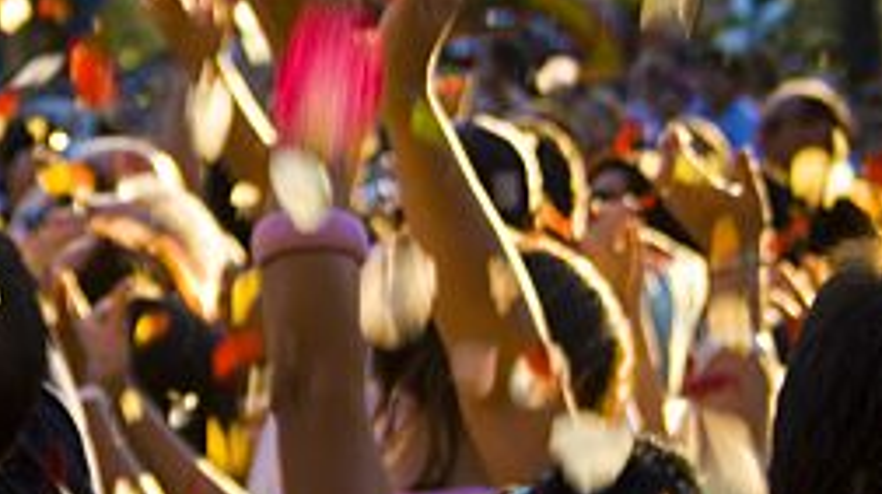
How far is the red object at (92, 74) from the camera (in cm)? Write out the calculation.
Edge pixels: (85, 39), (98, 111)
Real span: about 24.0 cm
Span in pixels = sqrt((98 - 85)^2 + (111 - 39)^2) = 73 px
Focal length: about 3440 px
Depth = focal length * real span / span in pixels = 3440 * 24.0 / 73 = 1131.0 cm
